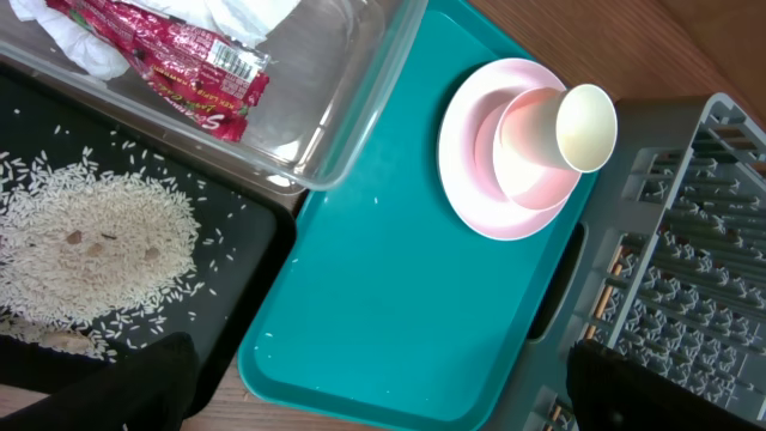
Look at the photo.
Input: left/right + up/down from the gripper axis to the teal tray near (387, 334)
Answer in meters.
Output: Go 0.002 m right and 0.213 m down.
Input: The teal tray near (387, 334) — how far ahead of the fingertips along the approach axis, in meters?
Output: Looks like 0.235 m.
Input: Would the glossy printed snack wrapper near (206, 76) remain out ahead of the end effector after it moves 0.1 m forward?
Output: Yep.
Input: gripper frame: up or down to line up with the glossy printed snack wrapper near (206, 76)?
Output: It's up.
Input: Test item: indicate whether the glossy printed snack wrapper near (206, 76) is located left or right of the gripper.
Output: Looks like left.
